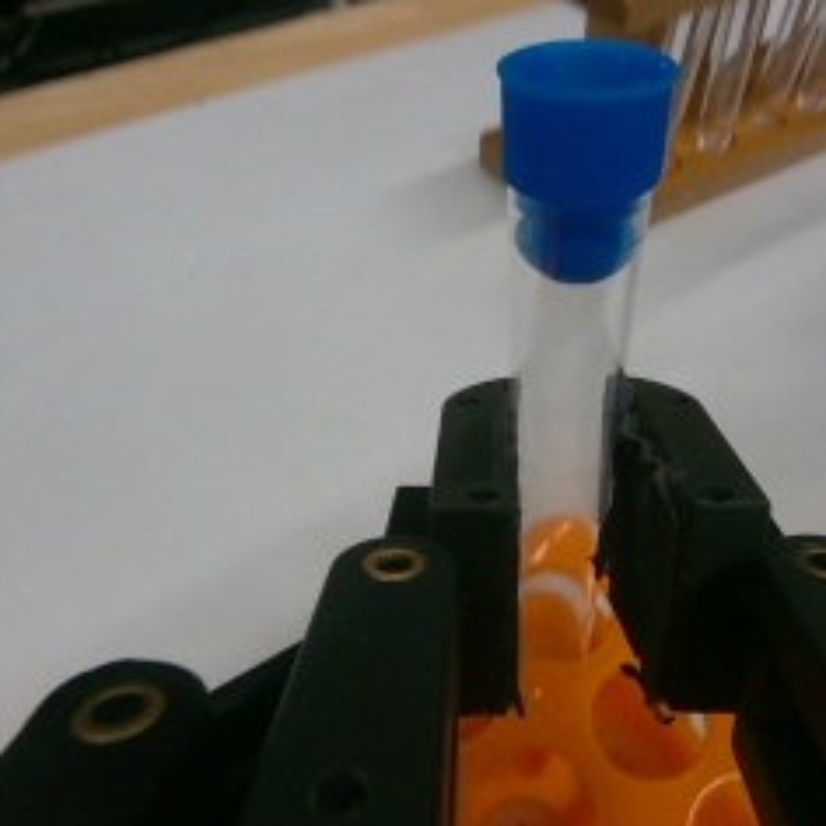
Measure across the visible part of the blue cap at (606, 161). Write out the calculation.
Physical size ≈ 1.3 cm
Opposite edges: (505, 161), (663, 161)
Apparent size = 663 - 505 = 158 px
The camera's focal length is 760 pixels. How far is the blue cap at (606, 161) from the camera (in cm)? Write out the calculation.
Distance = focal length × physical size / apparent size = 760 × 1.3 / 158 = 6.3 cm
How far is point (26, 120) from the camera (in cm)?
35.6
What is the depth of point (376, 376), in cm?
23.0
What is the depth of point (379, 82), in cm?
34.9
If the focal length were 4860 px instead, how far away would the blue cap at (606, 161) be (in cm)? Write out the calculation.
Distance = focal length × physical size / apparent size = 4860 × 1.3 / 158 = 40.0 cm
